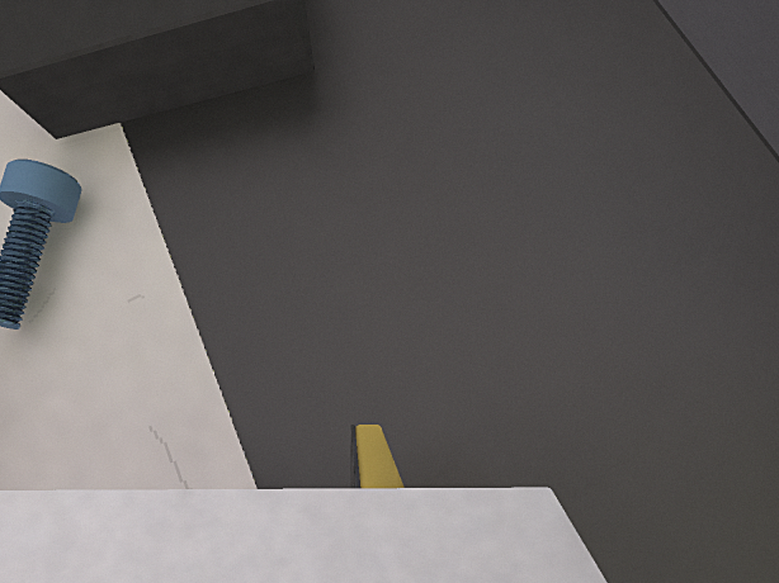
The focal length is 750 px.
Looking at this frame, should the TCP go left to align with the bolt? yes
Looking at this frame, should the TCP go left to align with the surface at [123, 209]? yes
Looking at this frame, should the TCP go left to align with the surface at [622, 431]? no
Looking at this frame, should the TCP go left to align with the surface at [428, 482]? no
Would moving the gripper 3.2 cm in its pointing direction leave it still before the bolt? yes
Along the approach axis, how far is the surface at [123, 209] ahead of the jaws in cm? Reply in plain English. The forward distance from the fingertips along the gripper's axis to the surface at [123, 209] is 8.6 cm.
In the wrist-mounted camera's picture, how far above or below the tool's aim does the bolt appear in cm? Reply in plain English. In tool coordinates, the vertical delta from the gripper's pointing axis to the bolt is 2.4 cm up.
